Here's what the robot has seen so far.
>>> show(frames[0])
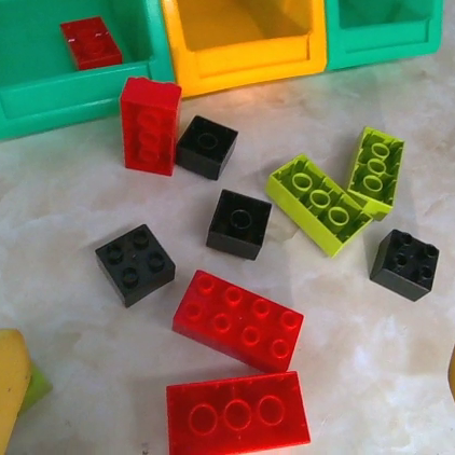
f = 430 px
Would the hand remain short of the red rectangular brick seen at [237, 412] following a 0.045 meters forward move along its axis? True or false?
true
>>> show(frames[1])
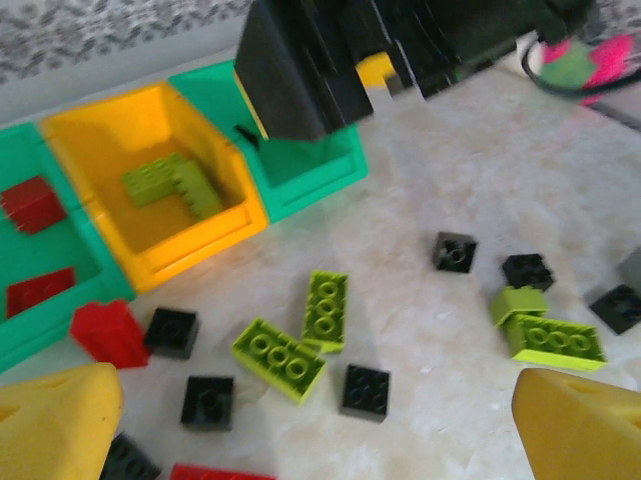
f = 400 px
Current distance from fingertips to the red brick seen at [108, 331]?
0.198 meters
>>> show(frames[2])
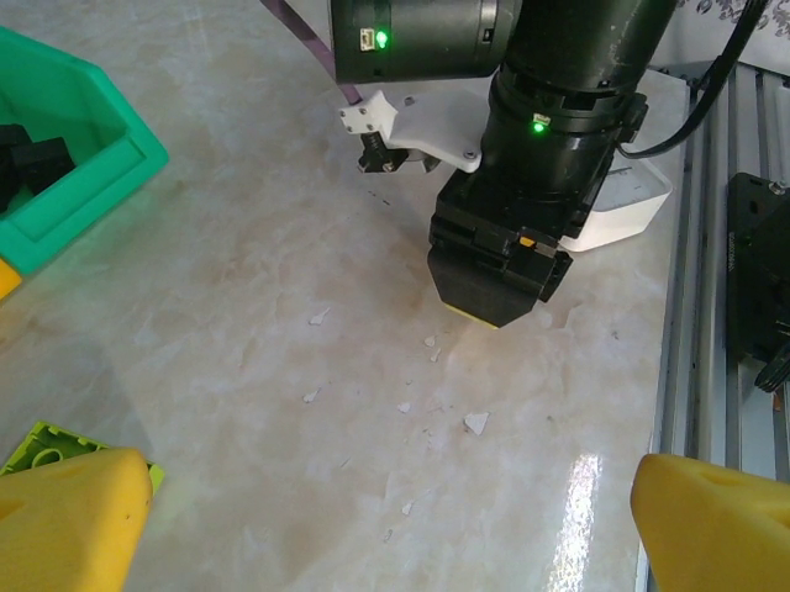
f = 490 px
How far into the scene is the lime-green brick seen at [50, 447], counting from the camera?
0.234 meters
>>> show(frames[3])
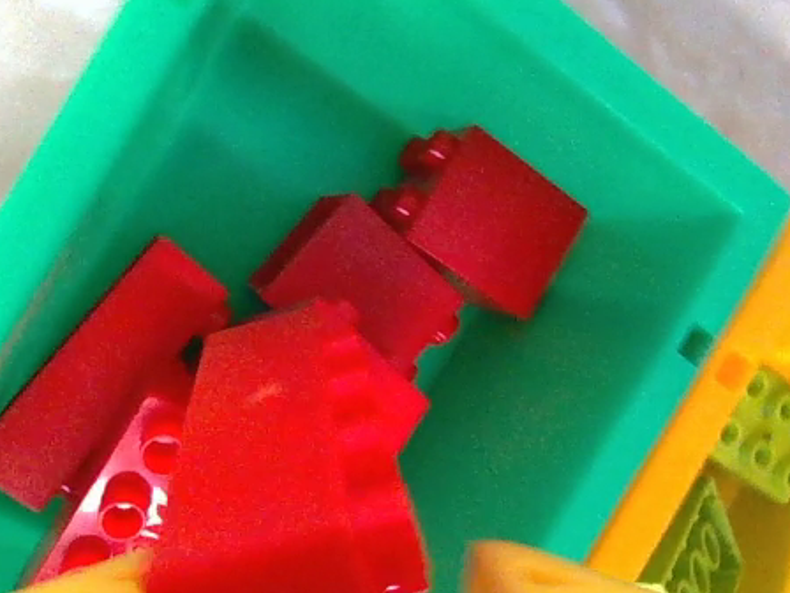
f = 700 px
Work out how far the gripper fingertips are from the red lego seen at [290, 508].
0.033 meters
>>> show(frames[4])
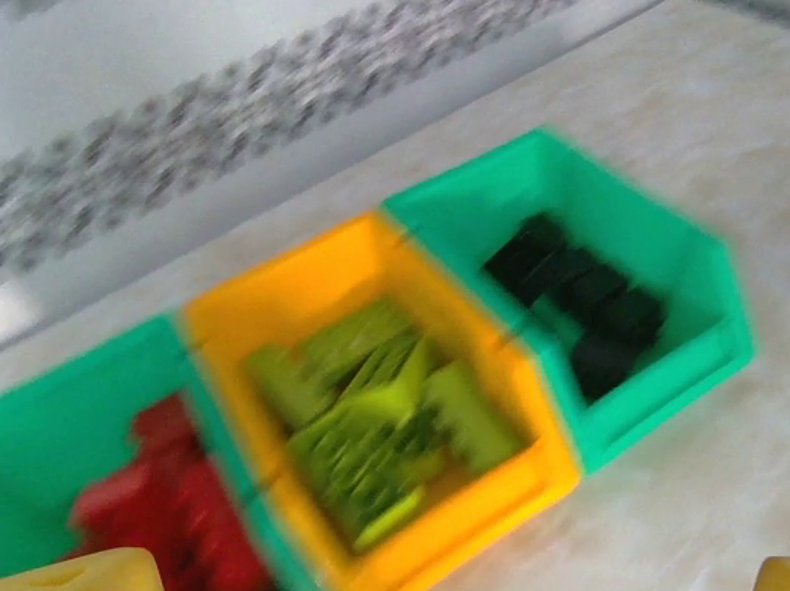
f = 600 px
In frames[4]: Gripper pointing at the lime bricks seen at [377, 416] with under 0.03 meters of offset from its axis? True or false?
false
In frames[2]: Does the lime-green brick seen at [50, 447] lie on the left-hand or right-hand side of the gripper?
left
